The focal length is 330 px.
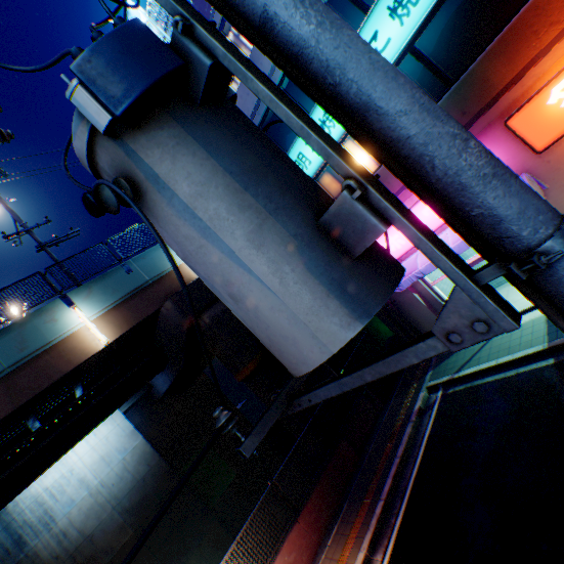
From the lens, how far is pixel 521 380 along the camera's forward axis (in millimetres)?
9237

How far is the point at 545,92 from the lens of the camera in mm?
7776

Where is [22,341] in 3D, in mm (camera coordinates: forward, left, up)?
(10873, 8775, -1985)

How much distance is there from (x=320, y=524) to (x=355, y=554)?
5.66 feet

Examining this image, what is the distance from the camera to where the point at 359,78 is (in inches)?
40.5

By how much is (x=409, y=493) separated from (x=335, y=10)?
1404cm

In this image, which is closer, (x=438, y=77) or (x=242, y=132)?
(x=242, y=132)

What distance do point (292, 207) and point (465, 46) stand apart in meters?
10.3

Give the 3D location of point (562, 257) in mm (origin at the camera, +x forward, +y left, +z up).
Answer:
(992, -829, 75)

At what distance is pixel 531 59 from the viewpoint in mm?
7530

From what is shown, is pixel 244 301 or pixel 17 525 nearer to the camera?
pixel 244 301

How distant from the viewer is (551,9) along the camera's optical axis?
697cm

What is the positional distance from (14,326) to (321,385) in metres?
12.9

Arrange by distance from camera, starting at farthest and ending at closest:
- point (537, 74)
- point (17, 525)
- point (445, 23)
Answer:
point (17, 525)
point (445, 23)
point (537, 74)

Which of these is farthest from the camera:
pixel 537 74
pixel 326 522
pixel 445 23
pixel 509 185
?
pixel 326 522

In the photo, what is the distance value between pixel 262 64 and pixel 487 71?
271 inches

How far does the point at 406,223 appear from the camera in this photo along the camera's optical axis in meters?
1.24

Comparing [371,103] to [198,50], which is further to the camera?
[198,50]

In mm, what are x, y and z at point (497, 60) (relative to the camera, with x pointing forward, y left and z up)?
(7840, -5179, 5326)

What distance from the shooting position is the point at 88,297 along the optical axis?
1253 cm

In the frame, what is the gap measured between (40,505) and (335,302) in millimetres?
21153

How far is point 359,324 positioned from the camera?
53.4 inches

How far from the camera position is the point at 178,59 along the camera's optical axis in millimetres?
1302
